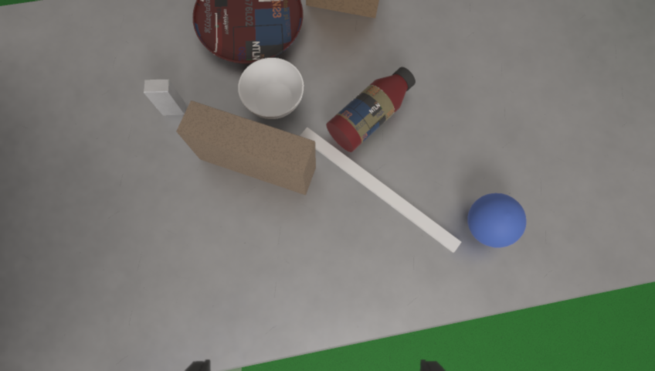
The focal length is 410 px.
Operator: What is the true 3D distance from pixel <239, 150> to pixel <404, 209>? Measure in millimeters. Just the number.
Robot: 216
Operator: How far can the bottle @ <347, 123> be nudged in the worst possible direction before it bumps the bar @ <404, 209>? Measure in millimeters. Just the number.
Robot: 6
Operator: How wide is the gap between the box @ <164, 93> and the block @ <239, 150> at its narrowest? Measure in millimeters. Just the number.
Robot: 46
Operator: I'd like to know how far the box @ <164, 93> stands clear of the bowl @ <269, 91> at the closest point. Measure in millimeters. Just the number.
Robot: 78
